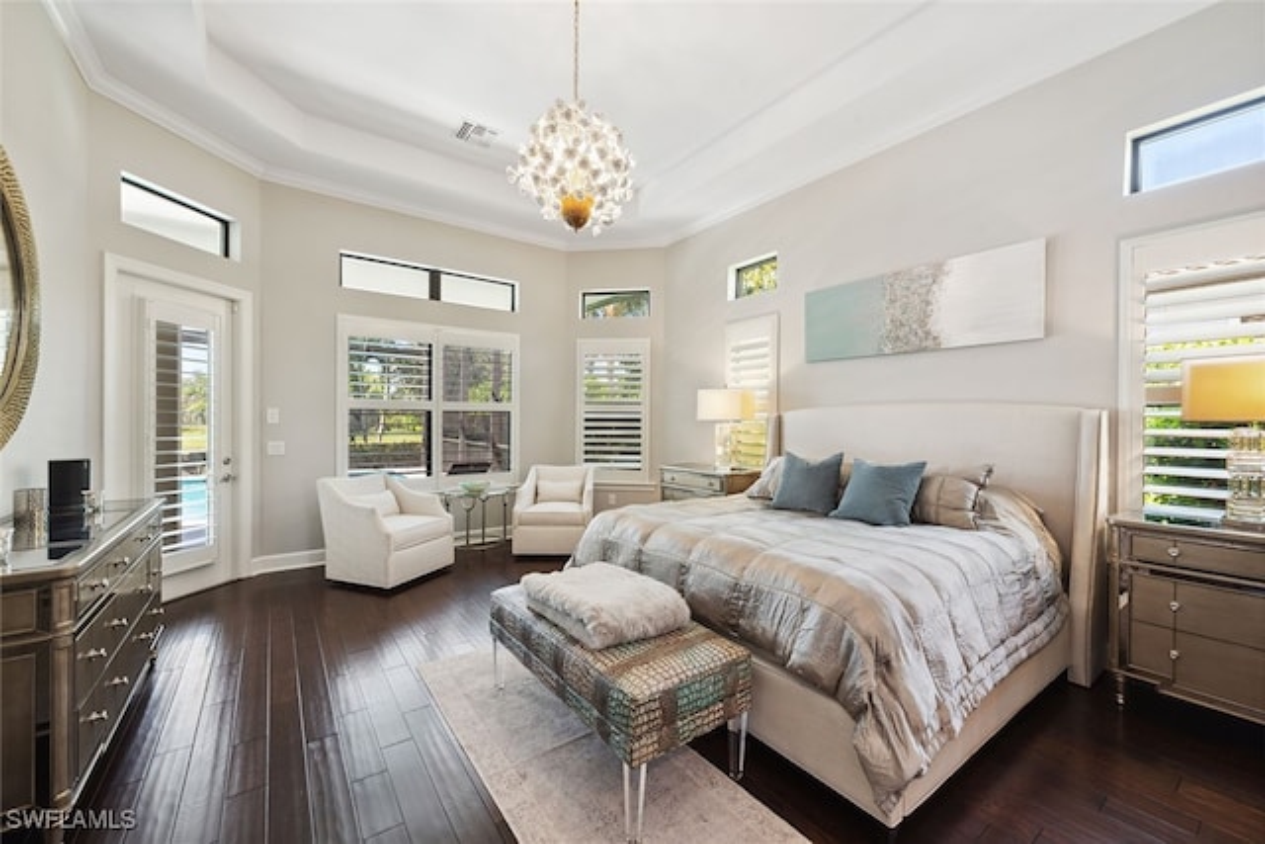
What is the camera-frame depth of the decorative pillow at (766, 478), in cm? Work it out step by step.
Edges: (783, 455), (749, 497)
Actual size across the line of sight ≈ 38.8 cm
Apparent size = √((783 - 749)² + (497 - 455)²) = 54 px
Focal length ≈ 520 px
Distance = focal length × actual size / apparent size = 520 × 38.8 / 54 = 373.6 cm
